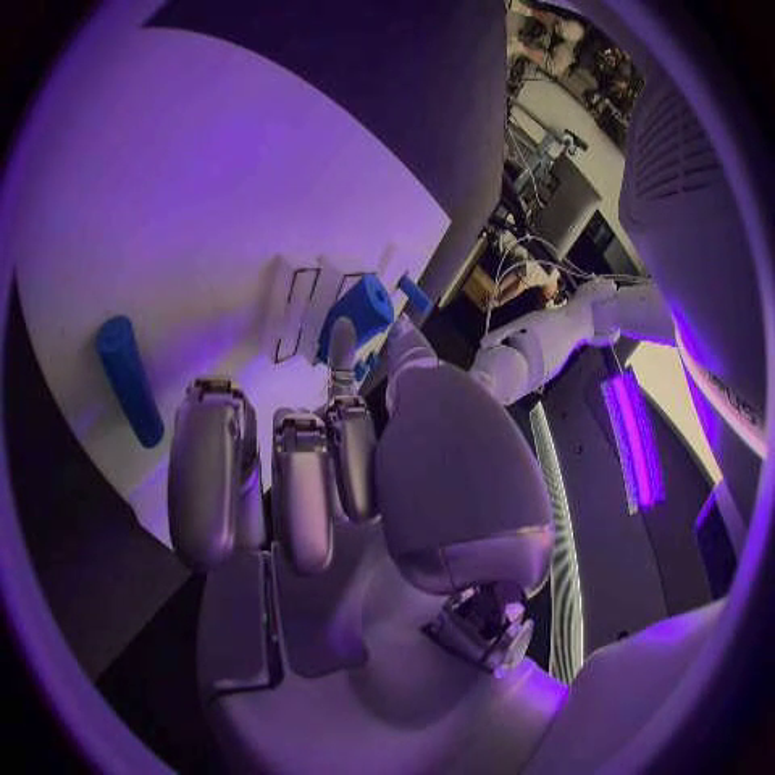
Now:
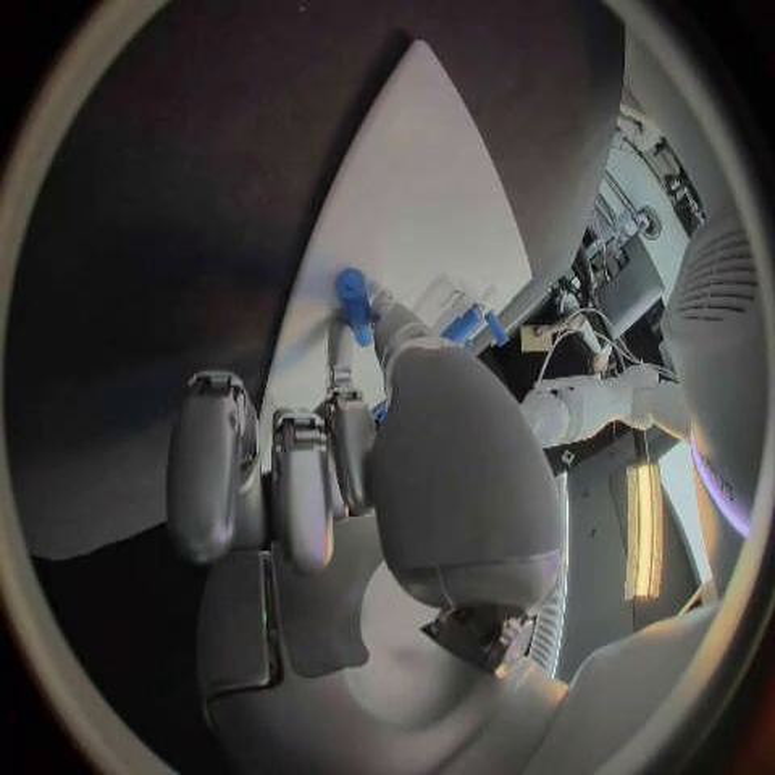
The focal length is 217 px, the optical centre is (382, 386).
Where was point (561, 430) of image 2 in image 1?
[521, 379]
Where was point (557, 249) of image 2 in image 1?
[474, 179]
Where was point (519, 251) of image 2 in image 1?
[410, 185]
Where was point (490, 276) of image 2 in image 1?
[376, 232]
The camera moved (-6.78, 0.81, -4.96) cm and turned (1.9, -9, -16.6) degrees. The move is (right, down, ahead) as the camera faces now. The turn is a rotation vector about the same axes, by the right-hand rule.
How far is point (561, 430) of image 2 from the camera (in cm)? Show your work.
Match in image 1: (521, 379)
Lens distortion: too large to triangulate
Depth ≈ 33.3 cm
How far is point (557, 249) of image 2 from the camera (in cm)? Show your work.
Match in image 1: (474, 179)
Lens distortion: too large to triangulate
Depth ≈ 27.8 cm
